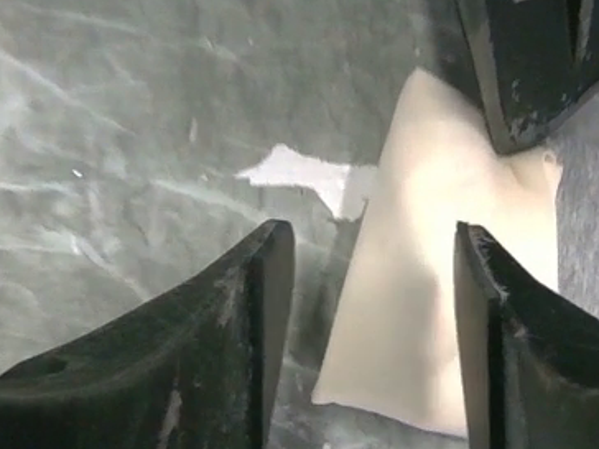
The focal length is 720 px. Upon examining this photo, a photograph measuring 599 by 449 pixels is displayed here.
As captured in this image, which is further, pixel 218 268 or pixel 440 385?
pixel 440 385

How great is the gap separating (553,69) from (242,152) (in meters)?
0.080

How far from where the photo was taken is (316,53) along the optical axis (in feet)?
0.619

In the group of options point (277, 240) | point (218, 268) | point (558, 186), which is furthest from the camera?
point (558, 186)

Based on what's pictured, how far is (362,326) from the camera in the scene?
0.569ft

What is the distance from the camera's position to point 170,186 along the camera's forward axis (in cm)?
18.2

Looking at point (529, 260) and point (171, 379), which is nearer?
point (171, 379)

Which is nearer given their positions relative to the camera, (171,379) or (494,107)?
(171,379)

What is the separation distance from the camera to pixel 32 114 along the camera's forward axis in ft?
0.581

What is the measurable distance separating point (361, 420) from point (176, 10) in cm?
11.5

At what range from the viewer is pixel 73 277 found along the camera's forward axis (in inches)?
7.01

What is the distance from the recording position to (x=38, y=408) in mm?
51

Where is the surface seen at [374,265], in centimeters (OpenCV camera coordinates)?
(1.9, 1.0, 17.6)

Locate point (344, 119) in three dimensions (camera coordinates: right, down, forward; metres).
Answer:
(0.012, -0.028, 0.190)

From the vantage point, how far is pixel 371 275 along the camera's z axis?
17.6 cm

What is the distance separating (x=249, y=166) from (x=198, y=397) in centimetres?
10.3

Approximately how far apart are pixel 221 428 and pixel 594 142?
151 mm

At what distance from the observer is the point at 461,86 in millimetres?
196

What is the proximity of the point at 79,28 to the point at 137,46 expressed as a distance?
0.014 meters

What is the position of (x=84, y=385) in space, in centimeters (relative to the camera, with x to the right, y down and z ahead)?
(-2.0, 1.5, 7.4)

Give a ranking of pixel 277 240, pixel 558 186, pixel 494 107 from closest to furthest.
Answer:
pixel 277 240
pixel 494 107
pixel 558 186

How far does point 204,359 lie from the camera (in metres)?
0.092
